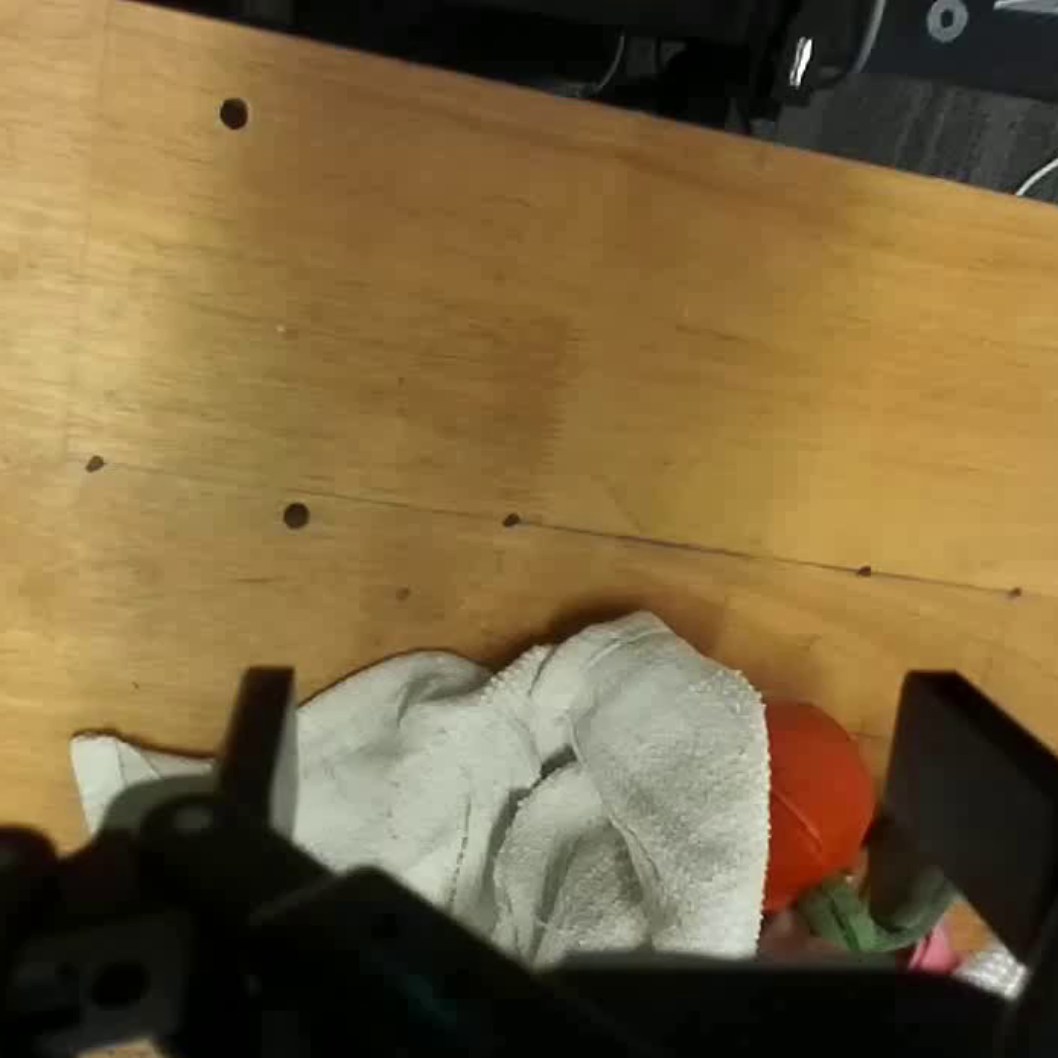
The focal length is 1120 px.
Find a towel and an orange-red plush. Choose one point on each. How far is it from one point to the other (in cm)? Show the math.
Towel: at (548, 786), depth ≈ 41.5 cm
Orange-red plush: at (819, 778), depth ≈ 38.0 cm
Gap in the image plane ≈ 8.8 cm
Depth gap = 41.5 - 38.0 = 3.5 cm
Straight-line distance = √(gap in the image plane² + depth gap²) = √(8.8² + 3.5²) = 9.5 cm
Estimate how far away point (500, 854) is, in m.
0.427
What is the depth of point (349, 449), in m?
0.389
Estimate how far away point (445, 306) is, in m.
0.379
